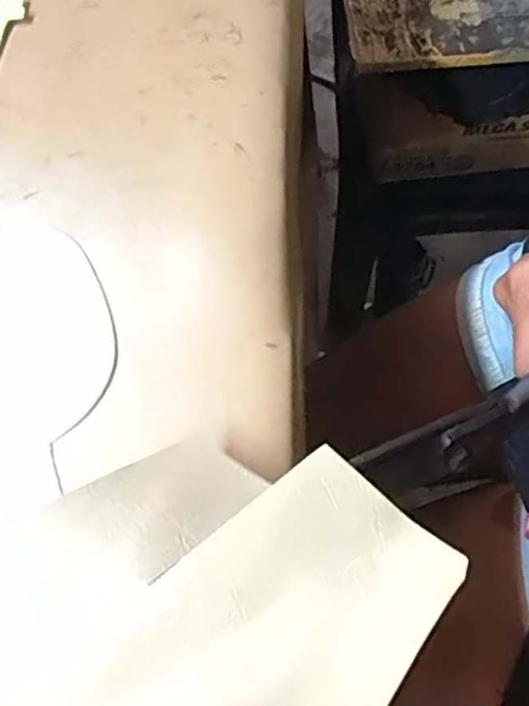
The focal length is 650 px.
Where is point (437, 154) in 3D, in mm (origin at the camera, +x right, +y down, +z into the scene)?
(191, -218, 672)

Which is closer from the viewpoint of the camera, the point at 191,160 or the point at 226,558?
the point at 226,558

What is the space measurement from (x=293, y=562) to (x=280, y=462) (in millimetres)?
68

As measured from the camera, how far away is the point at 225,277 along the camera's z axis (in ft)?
0.96

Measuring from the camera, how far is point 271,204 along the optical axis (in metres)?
0.30

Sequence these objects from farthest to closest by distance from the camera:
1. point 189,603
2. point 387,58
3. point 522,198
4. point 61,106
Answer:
point 522,198 → point 387,58 → point 61,106 → point 189,603

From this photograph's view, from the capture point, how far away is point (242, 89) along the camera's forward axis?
0.33 meters

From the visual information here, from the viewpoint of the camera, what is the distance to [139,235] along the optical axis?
0.31 m

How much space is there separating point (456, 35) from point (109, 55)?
1.053 feet

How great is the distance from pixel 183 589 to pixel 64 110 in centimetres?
25.9

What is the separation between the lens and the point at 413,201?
2.461ft

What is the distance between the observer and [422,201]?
0.75 m

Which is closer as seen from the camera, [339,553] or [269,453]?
[339,553]

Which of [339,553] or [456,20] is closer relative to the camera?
[339,553]

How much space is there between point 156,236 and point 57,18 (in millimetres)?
171

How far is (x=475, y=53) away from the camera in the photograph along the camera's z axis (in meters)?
0.50

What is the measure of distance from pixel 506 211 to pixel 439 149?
13.5cm

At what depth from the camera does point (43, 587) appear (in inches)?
7.42

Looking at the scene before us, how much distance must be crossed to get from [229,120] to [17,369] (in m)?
0.15

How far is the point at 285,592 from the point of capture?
7.50 inches

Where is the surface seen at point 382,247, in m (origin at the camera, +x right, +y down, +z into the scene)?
(0.153, -0.137, 0.809)

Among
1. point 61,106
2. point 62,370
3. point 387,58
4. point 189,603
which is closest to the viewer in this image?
point 189,603

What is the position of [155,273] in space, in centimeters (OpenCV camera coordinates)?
(-4.9, -3.8, 29.9)
